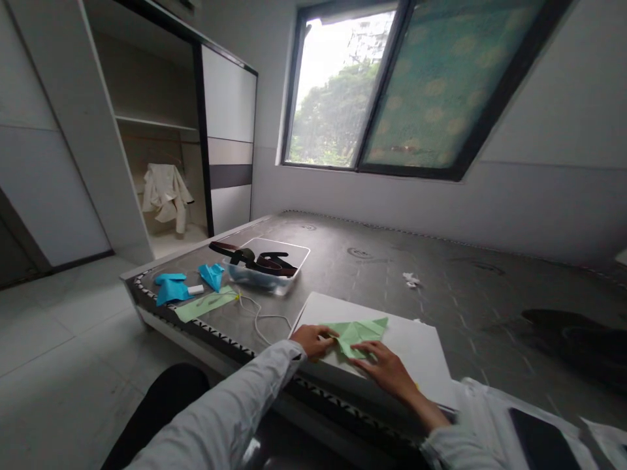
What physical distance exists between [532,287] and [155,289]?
1656 millimetres

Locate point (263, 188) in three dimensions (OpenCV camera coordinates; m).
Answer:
(-0.495, -0.600, 1.896)

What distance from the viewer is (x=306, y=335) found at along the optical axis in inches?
18.85

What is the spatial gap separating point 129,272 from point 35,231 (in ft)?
3.405

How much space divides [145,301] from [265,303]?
1.662ft

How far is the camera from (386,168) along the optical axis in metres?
1.622

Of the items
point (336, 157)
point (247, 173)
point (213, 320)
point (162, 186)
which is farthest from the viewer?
point (336, 157)

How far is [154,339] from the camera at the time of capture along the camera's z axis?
35.36 inches

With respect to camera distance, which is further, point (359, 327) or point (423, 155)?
point (423, 155)

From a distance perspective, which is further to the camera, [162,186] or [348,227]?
[348,227]

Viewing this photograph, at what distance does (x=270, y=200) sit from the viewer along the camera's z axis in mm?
1912

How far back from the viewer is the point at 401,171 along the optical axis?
5.332 ft

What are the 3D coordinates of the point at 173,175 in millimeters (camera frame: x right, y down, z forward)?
(-967, -552, 1236)

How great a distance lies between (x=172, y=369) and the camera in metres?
0.429

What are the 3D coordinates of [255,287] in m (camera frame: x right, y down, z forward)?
(-0.243, 0.286, 0.814)

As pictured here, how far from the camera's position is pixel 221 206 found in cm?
163.7

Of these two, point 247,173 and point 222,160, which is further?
point 247,173

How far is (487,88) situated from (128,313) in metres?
2.605

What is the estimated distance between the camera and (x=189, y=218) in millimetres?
1975

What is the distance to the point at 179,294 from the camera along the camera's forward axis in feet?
2.209

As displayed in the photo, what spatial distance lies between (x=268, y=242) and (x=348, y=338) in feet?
2.109

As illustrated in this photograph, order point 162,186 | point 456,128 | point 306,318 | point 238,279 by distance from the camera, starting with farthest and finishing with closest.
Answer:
point 456,128 > point 162,186 > point 238,279 > point 306,318

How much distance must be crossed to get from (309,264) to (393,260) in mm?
480
